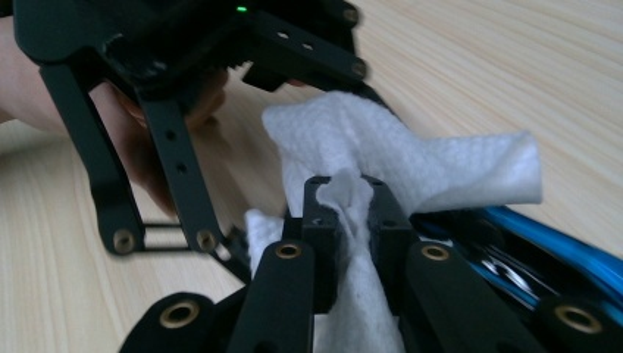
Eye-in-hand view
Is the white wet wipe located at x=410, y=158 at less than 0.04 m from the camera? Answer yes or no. No.
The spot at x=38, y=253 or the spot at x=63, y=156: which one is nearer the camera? The spot at x=38, y=253.
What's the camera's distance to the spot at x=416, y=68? 0.191 m.
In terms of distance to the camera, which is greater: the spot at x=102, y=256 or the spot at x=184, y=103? The spot at x=102, y=256.
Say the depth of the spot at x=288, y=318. 0.049 m.
